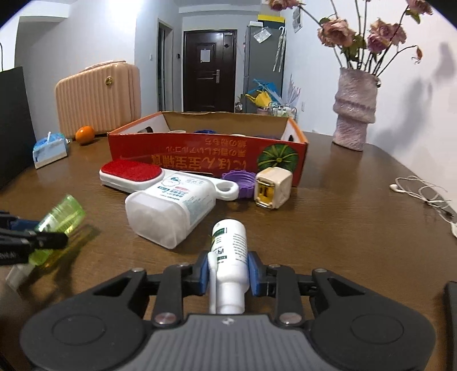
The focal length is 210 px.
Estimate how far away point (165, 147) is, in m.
0.312
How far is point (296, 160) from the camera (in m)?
0.294
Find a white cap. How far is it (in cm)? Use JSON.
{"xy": [230, 292], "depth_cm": 12.0}
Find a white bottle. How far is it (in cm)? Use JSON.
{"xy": [229, 245], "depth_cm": 14.9}
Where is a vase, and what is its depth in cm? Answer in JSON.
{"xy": [354, 106], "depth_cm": 46.8}
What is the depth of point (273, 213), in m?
0.260
